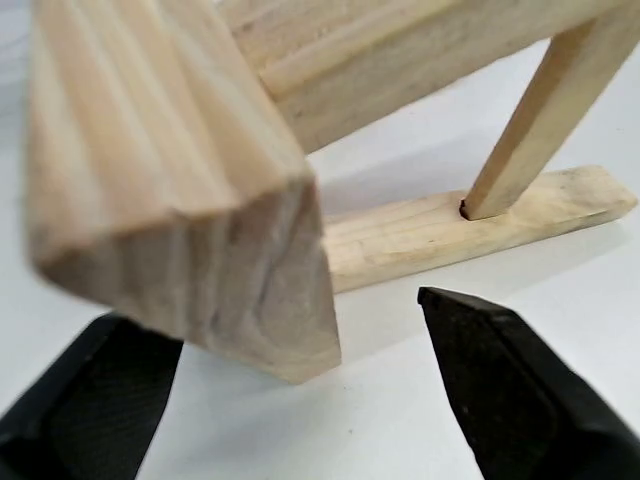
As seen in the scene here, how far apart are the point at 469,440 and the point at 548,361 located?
0.03 meters

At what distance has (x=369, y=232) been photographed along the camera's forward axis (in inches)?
6.51

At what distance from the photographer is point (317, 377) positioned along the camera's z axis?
0.14 metres

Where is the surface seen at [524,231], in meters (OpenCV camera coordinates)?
(0.115, -0.018, 0.168)

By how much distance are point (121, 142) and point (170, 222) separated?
16mm

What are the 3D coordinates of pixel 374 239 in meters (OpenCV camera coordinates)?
(0.031, -0.013, 0.163)

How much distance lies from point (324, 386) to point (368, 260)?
0.07 metres

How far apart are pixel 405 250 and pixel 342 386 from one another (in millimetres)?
76

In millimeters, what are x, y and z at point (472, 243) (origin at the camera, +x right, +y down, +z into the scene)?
(84, -11, 164)

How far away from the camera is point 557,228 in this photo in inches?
6.81

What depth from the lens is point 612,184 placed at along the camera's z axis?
180mm

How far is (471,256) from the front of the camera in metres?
0.17

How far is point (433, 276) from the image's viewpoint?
0.17 metres

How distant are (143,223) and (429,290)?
0.08 metres

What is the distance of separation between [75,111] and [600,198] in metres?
0.24

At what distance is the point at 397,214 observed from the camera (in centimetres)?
17.1

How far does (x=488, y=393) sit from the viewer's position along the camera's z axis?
0.07m

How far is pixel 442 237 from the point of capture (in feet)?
0.54
